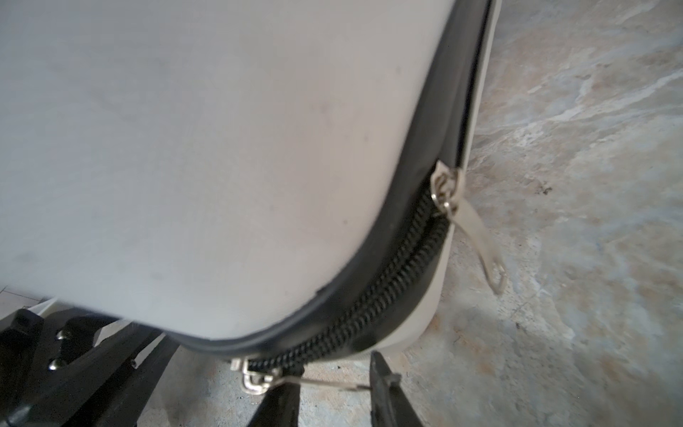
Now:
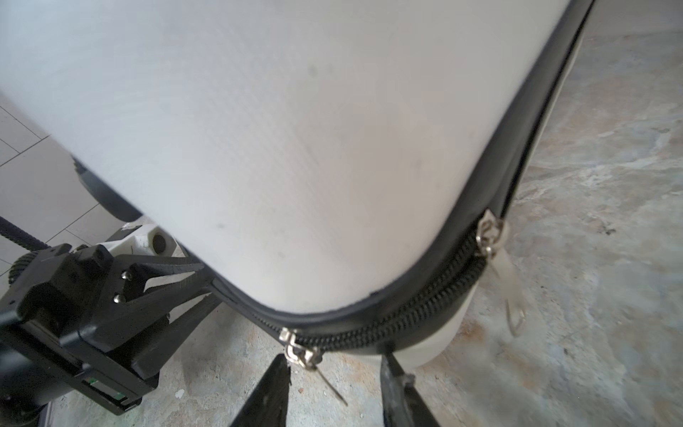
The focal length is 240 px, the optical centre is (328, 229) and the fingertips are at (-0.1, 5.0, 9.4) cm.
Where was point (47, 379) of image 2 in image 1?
out of view
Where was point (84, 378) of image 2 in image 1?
out of view
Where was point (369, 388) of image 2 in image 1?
[334, 404]
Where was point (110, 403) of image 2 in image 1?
out of view
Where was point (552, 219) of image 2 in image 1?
[493, 187]
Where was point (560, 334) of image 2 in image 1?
[511, 308]
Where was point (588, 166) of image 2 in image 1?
[521, 126]
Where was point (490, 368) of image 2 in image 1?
[448, 359]
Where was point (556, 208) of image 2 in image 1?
[495, 175]
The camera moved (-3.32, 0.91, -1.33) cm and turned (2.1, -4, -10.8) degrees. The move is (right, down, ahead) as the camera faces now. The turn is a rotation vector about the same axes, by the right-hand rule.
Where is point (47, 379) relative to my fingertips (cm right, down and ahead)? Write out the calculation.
In image 1: out of view, so can't triangulate
Depth by eye ≈ 15.0 cm
Right of the camera ≈ -17.8 cm
Down from the camera ≈ 8.8 cm
From the fingertips = (right, down, depth) − fingertips = (-17.8, 8.8, 15.0) − (-0.1, 5.0, 9.4) = (-17.7, 3.8, 5.6) cm
If I closed now, would that point be between the fingertips? no
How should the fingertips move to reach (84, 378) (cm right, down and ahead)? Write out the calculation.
In image 1: out of view, so can't triangulate
Depth by eye ≈ 15.4 cm
Right of the camera ≈ -15.8 cm
Down from the camera ≈ 8.9 cm
From the fingertips = (right, down, depth) − fingertips = (-15.8, 8.9, 15.4) − (-0.1, 5.0, 9.4) = (-15.7, 3.9, 6.0) cm
If I closed now, would that point be between the fingertips? no
